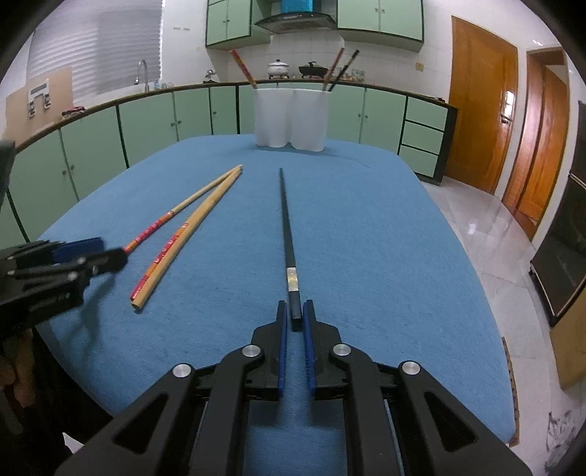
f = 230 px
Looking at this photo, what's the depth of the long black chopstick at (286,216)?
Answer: 20.6 cm.
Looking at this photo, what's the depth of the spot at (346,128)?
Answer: 177.5 cm.
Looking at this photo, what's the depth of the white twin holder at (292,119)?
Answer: 37.7 cm.
